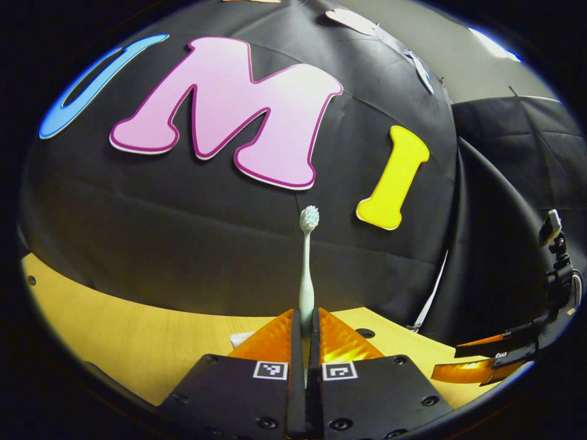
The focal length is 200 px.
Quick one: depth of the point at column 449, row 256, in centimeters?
The depth is 56.8 cm.
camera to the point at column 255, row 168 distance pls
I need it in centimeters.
It's about 30.8 cm away.
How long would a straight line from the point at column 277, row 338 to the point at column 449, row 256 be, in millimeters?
776 mm or so.
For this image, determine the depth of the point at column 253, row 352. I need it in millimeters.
75 mm, roughly.
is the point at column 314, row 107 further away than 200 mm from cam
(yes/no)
Yes.
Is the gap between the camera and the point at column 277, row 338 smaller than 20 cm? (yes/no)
Yes.
